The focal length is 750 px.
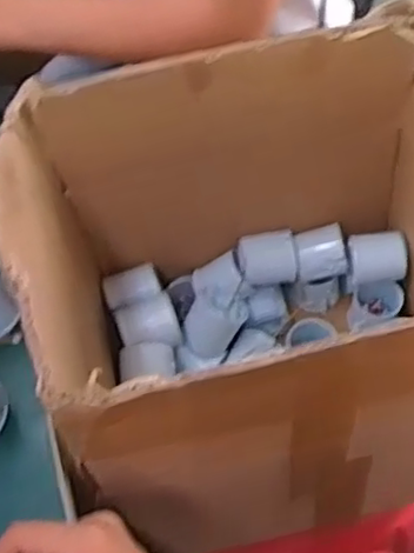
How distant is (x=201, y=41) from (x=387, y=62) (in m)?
0.17

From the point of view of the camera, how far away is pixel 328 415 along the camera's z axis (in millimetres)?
500

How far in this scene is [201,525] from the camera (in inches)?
23.66

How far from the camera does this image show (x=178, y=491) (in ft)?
1.82

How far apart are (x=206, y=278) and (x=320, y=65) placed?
0.27m

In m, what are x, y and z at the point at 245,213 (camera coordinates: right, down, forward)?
(0.041, -0.065, 0.774)

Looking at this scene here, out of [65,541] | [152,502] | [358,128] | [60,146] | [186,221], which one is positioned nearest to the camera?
[65,541]

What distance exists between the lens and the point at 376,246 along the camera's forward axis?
2.494ft

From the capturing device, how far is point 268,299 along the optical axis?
31.84 inches

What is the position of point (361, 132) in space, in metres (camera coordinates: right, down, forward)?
(0.147, -0.136, 0.695)

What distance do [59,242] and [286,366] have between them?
27.3 cm

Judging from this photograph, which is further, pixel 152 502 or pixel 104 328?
pixel 104 328

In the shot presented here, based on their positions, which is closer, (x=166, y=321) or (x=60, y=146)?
(x=60, y=146)

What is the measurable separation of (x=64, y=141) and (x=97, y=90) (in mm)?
69

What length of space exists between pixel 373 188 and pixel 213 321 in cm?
21.5

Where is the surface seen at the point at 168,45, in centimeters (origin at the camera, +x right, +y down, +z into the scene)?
(-3.3, -20.5, 66.8)

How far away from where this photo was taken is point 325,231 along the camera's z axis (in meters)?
0.78

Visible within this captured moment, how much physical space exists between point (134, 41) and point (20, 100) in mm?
160

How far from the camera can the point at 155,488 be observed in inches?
21.28

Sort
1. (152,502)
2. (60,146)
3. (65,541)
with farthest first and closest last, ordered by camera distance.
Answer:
(60,146), (152,502), (65,541)

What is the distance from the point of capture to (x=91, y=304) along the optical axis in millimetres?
727

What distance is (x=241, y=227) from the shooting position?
78.7cm
